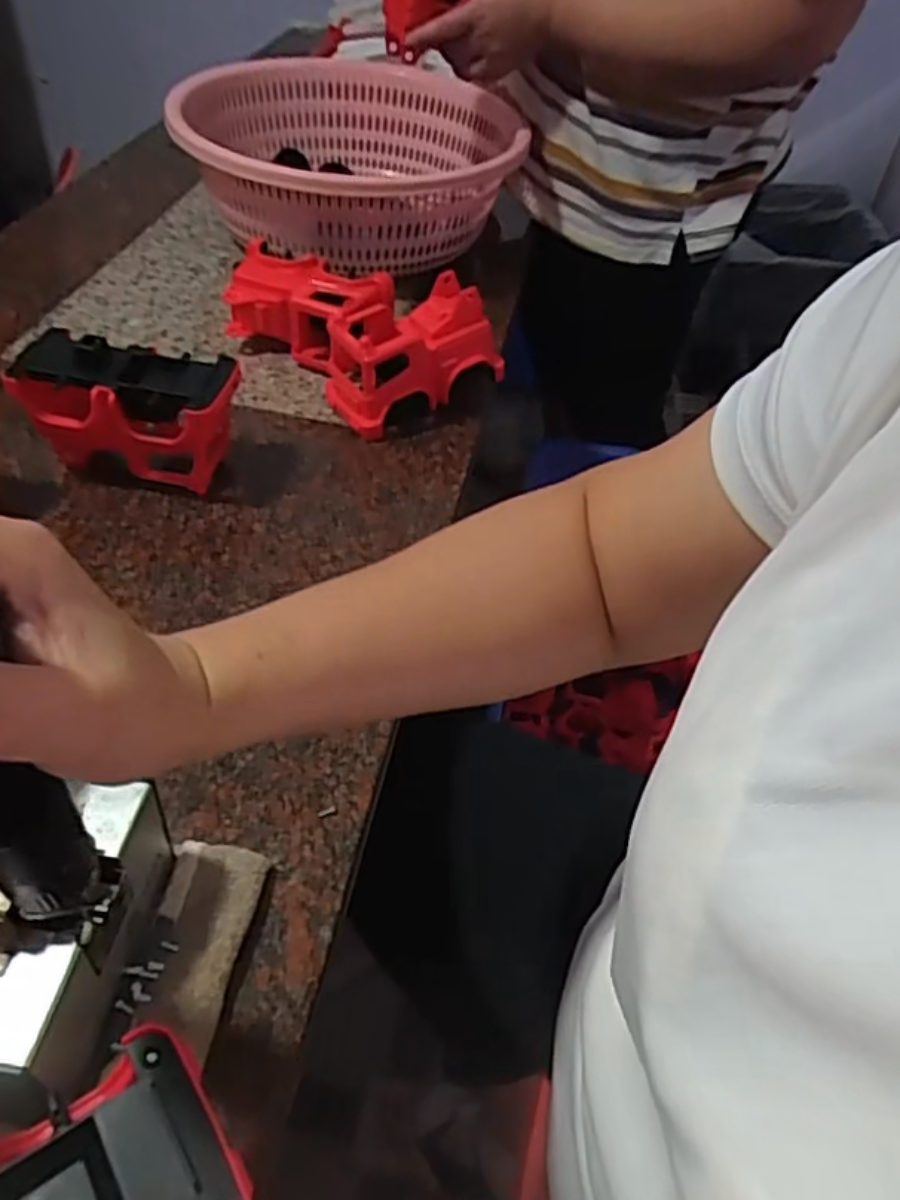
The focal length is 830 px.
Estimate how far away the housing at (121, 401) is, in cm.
63.3
